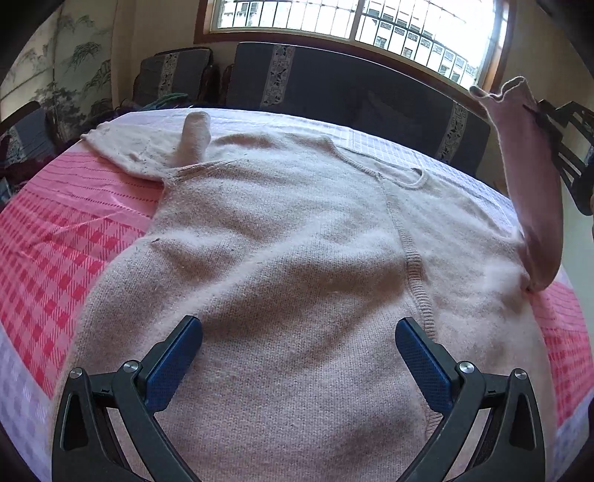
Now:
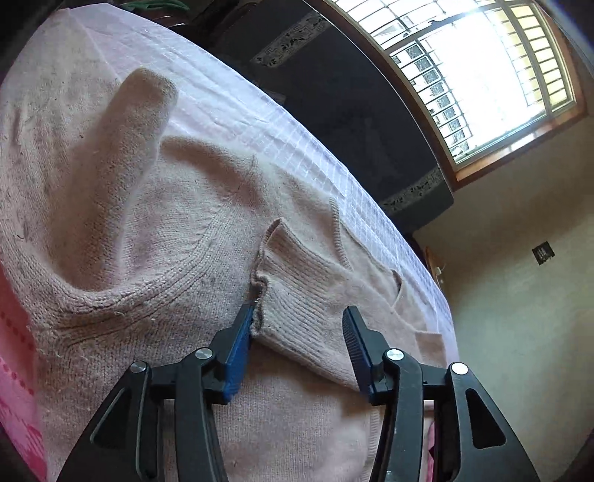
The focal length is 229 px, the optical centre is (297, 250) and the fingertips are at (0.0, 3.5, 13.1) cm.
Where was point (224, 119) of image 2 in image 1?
[243, 129]
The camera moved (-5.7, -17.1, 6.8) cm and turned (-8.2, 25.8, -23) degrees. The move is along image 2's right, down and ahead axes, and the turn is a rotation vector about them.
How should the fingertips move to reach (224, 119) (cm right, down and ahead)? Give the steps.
Match in image 1: (243, 129)
Lens distortion: too large to triangulate
Depth by eye ≈ 18.7 cm
Right of the camera ≈ -7.2 cm
Down from the camera ≈ -12.7 cm
From the fingertips = (right, down, depth) − fingertips = (-7.2, -12.7, 18.7) − (0.0, 3.5, 13.1) = (-7.2, -16.2, 5.6) cm
If I closed now, would that point be between the fingertips? no
